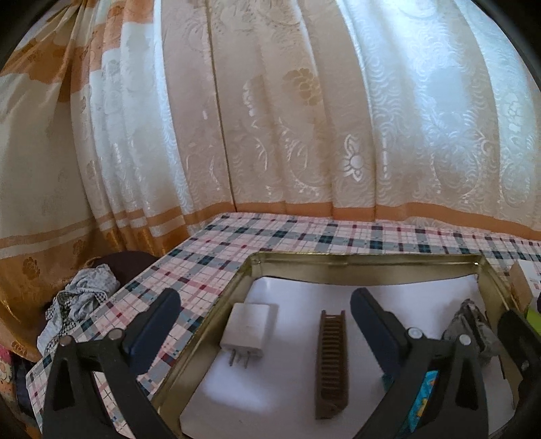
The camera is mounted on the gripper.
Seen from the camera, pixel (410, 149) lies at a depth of 27.1 centimeters.
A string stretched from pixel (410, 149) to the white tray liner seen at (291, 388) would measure 37.7 centimeters.
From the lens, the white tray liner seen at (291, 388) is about 12.3 centimeters away.
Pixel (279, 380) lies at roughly 13.2 centimeters from the camera.
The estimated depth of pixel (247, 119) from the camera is 36.5 centimeters.
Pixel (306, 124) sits 33.3 centimeters from the camera.
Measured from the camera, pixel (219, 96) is 35.7 centimeters away.
